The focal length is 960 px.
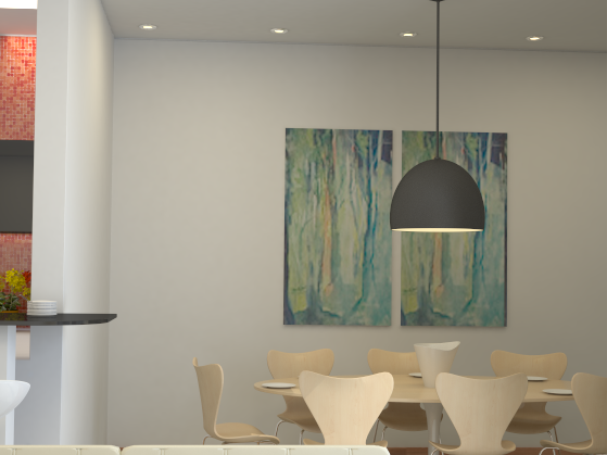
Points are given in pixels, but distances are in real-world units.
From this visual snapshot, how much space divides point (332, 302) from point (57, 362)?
9.88 feet

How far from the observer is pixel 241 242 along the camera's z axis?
732 centimetres

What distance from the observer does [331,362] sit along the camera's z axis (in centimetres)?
668

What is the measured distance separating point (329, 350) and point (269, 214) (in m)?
1.23

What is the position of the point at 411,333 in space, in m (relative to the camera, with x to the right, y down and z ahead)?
(0.82, 0.82, 7.43)

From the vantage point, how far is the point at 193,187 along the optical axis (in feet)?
23.9

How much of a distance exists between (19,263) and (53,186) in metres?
2.59

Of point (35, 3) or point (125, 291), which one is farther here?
point (125, 291)

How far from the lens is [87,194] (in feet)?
18.6

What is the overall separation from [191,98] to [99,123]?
119 cm

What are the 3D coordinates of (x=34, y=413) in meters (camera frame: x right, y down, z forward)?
(-1.33, 0.92, 4.68)

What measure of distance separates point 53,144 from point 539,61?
4.32 m

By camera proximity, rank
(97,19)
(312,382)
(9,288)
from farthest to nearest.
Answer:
(9,288), (97,19), (312,382)

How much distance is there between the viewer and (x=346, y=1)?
6297 millimetres

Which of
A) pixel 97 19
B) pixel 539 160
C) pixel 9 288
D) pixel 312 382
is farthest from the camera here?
pixel 539 160

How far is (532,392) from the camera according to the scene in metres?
5.83

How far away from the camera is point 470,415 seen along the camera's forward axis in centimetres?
522

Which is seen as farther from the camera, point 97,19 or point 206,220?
point 206,220

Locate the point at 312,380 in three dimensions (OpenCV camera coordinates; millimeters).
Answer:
(46, 825, 5180)

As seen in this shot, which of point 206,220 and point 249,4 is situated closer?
point 249,4

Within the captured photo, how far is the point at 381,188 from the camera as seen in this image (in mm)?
7431

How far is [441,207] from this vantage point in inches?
230

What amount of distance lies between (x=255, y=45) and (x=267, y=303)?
199 centimetres
